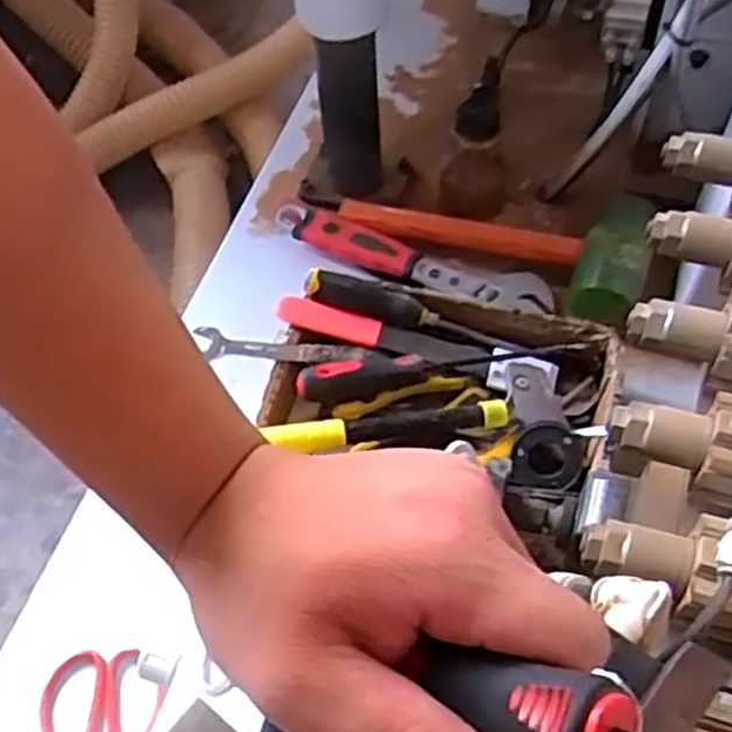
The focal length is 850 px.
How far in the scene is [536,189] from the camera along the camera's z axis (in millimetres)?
921

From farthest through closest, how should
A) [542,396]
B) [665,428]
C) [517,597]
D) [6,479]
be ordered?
[6,479], [542,396], [665,428], [517,597]

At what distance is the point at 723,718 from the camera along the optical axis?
0.361m

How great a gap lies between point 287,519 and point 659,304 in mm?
324

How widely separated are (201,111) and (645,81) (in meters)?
1.193

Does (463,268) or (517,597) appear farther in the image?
(463,268)

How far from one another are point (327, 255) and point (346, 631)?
0.695 metres

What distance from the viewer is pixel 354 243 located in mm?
869

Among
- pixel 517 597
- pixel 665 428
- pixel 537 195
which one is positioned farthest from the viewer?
pixel 537 195

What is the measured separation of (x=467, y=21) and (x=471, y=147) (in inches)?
12.98

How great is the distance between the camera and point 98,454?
0.243 meters

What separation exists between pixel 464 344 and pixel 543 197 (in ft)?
0.806

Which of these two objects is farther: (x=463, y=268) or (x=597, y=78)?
(x=597, y=78)

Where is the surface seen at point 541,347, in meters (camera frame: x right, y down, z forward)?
(0.157, -0.016, 0.759)

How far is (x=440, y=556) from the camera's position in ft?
0.716

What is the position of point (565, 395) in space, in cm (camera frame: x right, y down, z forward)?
(18.4, 2.8, 77.9)

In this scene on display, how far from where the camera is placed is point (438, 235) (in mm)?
865

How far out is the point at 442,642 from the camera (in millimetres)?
226

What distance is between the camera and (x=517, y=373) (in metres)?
0.745

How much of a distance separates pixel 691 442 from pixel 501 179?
49.6 centimetres

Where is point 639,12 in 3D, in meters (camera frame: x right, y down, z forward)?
(0.260, -0.334, 0.819)

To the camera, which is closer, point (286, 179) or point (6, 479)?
point (286, 179)

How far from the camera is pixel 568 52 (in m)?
0.977
